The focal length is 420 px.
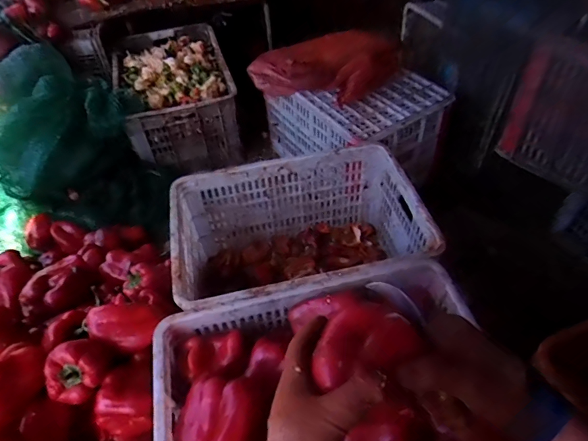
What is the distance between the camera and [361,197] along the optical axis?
42.22 inches

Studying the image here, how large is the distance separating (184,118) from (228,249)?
0.41 m

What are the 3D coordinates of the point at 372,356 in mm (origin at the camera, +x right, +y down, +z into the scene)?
(69, 119, 366)

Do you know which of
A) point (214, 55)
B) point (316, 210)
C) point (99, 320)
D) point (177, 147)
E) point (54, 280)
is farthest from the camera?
point (214, 55)

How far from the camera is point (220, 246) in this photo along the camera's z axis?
1.12 metres

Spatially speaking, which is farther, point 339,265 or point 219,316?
point 339,265

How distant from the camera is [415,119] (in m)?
1.07

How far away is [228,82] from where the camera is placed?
4.034 feet

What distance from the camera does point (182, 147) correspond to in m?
1.25

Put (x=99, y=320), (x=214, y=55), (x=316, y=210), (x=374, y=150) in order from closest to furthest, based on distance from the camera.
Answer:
(x=99, y=320)
(x=374, y=150)
(x=316, y=210)
(x=214, y=55)

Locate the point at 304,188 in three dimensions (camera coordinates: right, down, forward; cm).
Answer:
(2.7, -8.1, 106.0)

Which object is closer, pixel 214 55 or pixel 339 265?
pixel 339 265

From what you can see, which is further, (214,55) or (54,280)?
(214,55)

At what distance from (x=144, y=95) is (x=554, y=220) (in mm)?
1200

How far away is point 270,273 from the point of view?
1.08 m

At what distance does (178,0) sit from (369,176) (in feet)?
2.98

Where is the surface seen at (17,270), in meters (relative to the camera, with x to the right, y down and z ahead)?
(-0.619, 0.113, 0.933)

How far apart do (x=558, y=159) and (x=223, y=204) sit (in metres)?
0.75

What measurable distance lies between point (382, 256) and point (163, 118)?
28.64 inches

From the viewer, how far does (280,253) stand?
1094mm

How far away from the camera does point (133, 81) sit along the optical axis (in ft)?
4.20

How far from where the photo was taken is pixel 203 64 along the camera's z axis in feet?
4.51

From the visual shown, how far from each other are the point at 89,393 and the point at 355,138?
0.78m
